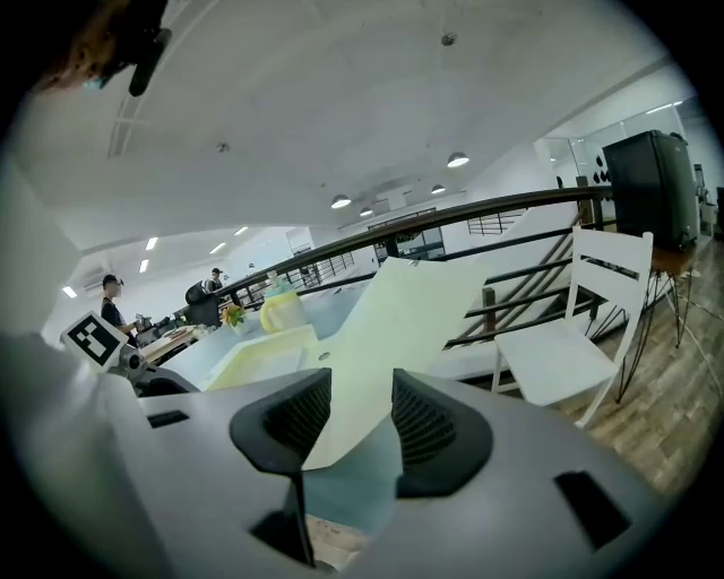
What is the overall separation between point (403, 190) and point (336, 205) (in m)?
2.714

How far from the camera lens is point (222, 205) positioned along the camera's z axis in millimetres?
2423

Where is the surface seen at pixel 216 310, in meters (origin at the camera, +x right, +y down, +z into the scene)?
(-1.246, 0.204, 1.202)

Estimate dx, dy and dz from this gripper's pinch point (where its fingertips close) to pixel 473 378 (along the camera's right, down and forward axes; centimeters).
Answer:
(68.7, 50.6, 75.3)

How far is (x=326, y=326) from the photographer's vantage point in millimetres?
527

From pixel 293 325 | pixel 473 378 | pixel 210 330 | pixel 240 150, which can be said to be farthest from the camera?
pixel 240 150

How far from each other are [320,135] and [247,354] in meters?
4.116

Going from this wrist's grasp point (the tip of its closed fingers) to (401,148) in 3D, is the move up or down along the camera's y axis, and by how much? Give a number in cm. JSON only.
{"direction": "up", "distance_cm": 354.7}

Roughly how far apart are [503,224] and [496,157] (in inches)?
73.32

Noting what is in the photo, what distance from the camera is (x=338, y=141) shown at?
312.6 centimetres

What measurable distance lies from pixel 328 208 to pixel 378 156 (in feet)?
8.155

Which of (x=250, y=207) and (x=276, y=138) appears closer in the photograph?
(x=276, y=138)

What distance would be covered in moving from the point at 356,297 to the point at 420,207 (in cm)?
661.8

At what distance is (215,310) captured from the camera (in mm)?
1201

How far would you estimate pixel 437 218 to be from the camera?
2.441 feet

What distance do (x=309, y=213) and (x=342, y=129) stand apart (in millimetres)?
2585

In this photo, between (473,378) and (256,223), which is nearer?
(473,378)

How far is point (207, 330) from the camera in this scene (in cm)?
108.7

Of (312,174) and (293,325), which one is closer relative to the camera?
(293,325)

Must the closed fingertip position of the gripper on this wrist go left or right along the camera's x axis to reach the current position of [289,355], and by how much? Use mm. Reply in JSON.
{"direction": "left", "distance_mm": 177}

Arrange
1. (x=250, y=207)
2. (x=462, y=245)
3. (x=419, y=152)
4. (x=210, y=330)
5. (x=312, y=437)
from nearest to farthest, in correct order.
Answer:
(x=312, y=437) < (x=210, y=330) < (x=250, y=207) < (x=419, y=152) < (x=462, y=245)

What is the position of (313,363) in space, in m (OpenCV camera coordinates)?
(-0.103, 0.166, 0.344)

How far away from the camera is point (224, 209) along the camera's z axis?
2493 millimetres

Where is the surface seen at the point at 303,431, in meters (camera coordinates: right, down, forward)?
(-0.028, 0.071, 0.066)

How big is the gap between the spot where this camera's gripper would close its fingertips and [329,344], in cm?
31.9

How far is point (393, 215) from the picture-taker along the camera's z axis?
6563 millimetres

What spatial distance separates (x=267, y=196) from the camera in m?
3.323
